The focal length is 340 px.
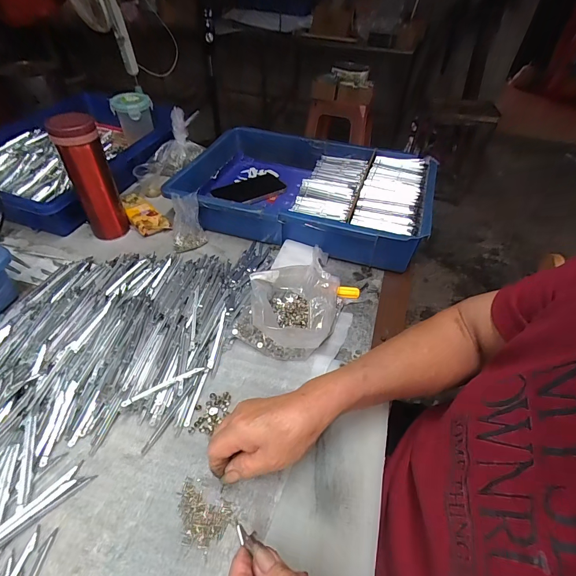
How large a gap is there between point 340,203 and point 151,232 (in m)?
0.324

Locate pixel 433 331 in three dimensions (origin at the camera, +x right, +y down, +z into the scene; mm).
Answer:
(146, 44, 339)

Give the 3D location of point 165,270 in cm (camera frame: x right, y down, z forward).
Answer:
(-17.6, -2.4, 48.4)

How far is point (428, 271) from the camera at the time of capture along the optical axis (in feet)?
4.517

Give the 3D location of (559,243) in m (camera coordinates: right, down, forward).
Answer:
(1.129, -0.186, 1.408)

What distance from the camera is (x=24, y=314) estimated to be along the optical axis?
0.435m

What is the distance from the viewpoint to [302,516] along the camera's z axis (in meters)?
0.300

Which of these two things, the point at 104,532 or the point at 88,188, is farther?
the point at 88,188

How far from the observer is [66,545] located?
288 mm

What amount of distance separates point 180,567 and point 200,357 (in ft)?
0.643

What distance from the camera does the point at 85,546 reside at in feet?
0.946

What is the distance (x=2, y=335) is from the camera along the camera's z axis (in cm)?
40.9

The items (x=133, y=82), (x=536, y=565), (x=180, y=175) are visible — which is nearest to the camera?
(x=536, y=565)

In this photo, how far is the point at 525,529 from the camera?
18.3 centimetres

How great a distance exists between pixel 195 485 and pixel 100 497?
0.087 meters

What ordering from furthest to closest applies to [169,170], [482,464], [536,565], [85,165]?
[169,170]
[85,165]
[482,464]
[536,565]

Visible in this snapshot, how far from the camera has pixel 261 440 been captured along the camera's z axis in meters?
0.279

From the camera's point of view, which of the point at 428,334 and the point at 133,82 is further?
the point at 133,82

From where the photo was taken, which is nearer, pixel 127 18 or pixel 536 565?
pixel 536 565

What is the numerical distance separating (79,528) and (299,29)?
1.778 metres

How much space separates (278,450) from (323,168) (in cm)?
52.3

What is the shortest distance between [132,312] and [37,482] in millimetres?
185

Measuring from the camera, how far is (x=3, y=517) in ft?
0.964
